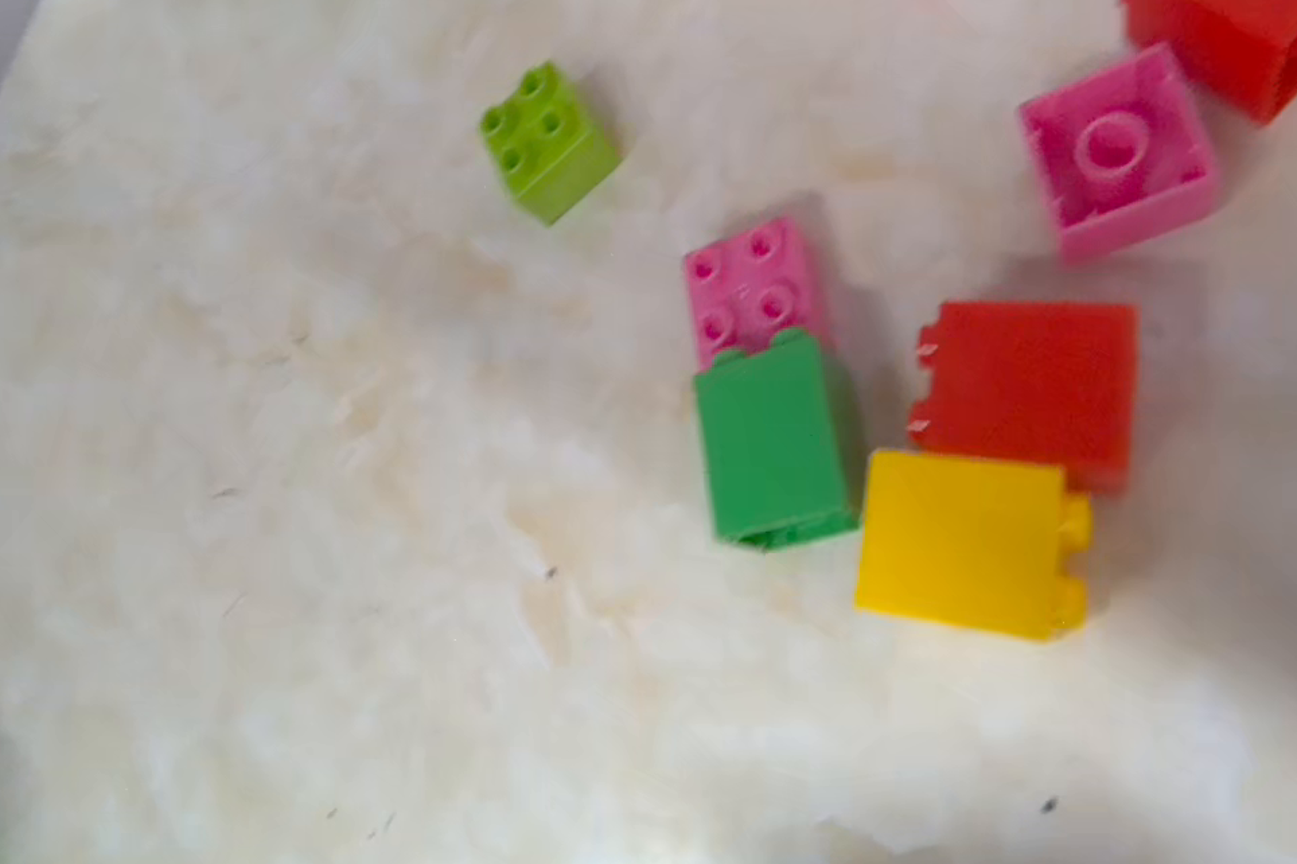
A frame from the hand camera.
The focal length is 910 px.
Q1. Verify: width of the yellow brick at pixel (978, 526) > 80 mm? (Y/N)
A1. N

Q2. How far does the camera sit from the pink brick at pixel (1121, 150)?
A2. Around 200 mm

